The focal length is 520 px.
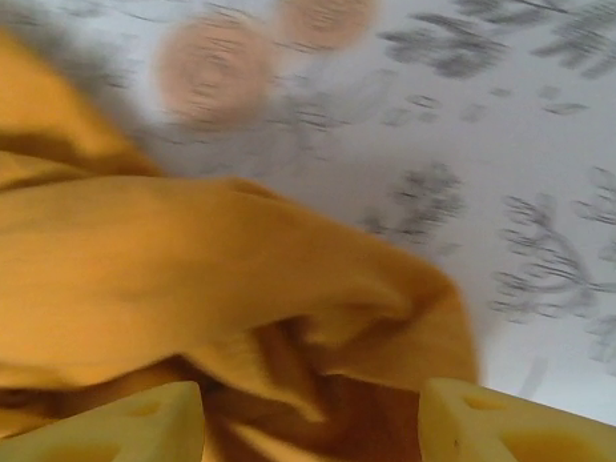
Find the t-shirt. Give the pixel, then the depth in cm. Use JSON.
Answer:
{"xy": [314, 340], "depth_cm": 13.5}

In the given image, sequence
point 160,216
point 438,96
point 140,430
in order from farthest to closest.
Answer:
point 438,96 → point 160,216 → point 140,430

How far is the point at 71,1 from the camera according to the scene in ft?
0.567

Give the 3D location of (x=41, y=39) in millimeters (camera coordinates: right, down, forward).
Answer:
(-92, -66, 175)

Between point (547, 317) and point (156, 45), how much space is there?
5.65 inches

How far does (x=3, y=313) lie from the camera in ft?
0.429

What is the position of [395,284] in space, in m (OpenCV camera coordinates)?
(0.022, 0.013, 0.130)

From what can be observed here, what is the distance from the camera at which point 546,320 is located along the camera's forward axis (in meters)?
0.141

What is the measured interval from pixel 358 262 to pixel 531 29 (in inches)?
3.23

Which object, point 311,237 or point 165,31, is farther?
point 165,31

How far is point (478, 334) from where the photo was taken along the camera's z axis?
0.145 meters

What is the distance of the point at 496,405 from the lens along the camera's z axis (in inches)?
3.14

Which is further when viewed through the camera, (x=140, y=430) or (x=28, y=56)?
(x=28, y=56)

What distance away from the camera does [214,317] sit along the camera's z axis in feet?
0.404

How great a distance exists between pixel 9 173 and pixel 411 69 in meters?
0.119

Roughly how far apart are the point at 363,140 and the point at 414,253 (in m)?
0.036

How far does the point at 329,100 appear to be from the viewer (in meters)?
0.154

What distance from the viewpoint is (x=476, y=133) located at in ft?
0.474
